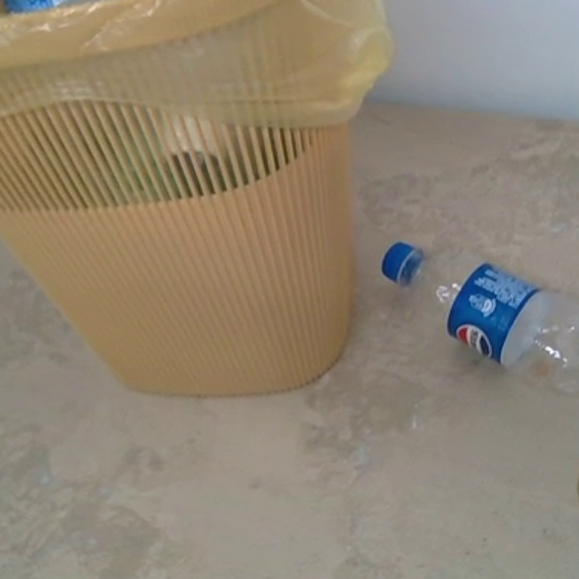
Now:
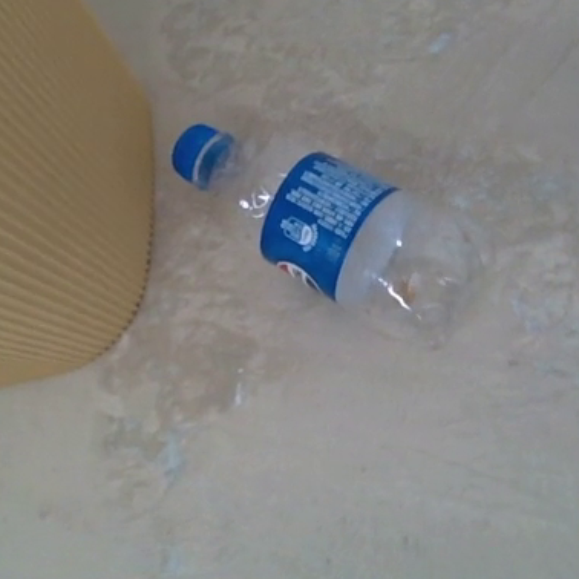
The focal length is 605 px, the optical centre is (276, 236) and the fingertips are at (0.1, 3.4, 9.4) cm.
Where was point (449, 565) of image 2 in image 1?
out of view
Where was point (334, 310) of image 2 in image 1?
[488, 375]
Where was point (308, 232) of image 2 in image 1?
[489, 303]
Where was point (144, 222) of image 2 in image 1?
[347, 305]
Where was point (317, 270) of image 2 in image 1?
[491, 331]
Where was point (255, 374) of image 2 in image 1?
[426, 410]
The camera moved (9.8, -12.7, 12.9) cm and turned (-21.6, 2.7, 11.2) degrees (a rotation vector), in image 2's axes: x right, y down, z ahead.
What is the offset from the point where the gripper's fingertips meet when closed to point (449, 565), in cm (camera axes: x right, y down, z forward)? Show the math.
Same point in image 1: out of view, so can't triangulate
Estimated depth ≈ 24.1 cm
Right of the camera = (x - centre x) * depth / focal length = (449 - 276) * 24.1 / 605 = 6.9 cm
Down from the camera = (y - centre y) * depth / focal length = (565 - 236) * 24.1 / 605 = 13.1 cm
Offset = (right, down, depth) - fingertips = (6.9, 13.1, 24.1) - (0.1, 3.4, 9.4) = (6.8, 9.7, 14.7) cm
Would the fingertips close on that exact spot? no
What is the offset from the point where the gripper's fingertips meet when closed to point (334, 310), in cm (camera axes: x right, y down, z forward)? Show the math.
Same point in image 1: (488, 375)
Lens distortion: small
Without the rotation = (488, 375) rotated by (21.6, -2.7, -11.2) degrees = (456, 104)
Parallax in y = 104 - 310 = -206 px
Pixels from centre = 104 - 236 = -132 px
Depth = (focal length * move down - pixels from centre * move ahead) / parallax = (605 * (-12.7) - (-132) * 12.9) / (-206) = (-7683.5 - (-1702.8)) / (-206) = -5980.7 / (-206) = 29.0 cm
Right of the camera = (x - centre x) * depth / focal length = (334 - 276) * 29.0 / 605 = 2.8 cm
Down from the camera = (y - centre y) * depth / focal length = (310 - 236) * 29.0 / 605 = 3.5 cm
Offset = (right, down, depth) - fingertips = (2.8, 3.5, 29.0) - (0.1, 3.4, 9.4) = (2.7, 0.1, 19.6) cm
Would the fingertips close on that exact spot? no
